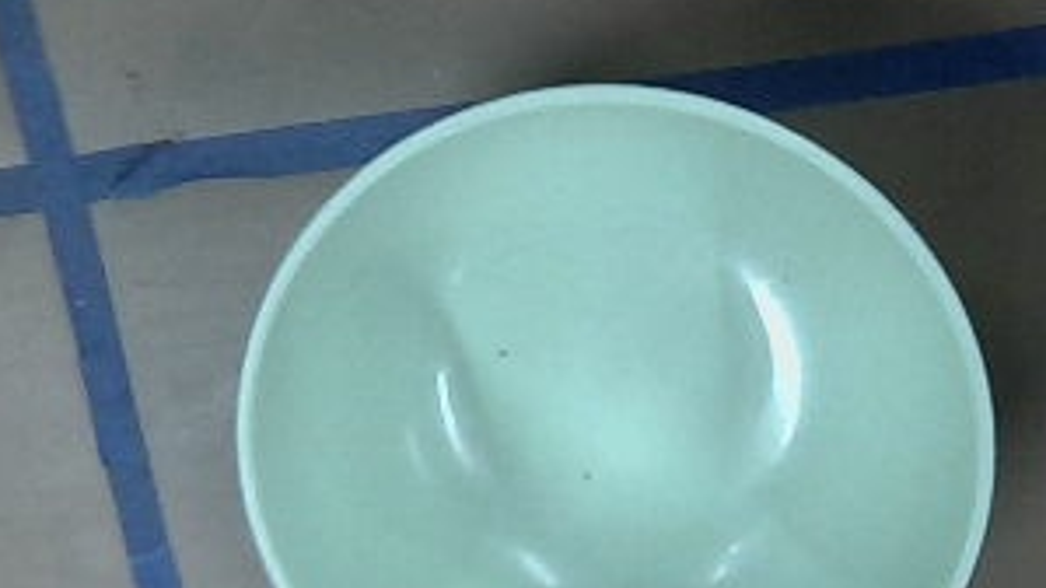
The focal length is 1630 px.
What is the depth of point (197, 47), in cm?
32.4
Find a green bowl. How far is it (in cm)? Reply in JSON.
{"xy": [617, 407], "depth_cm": 33.9}
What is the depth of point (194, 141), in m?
0.330
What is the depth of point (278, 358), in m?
0.290
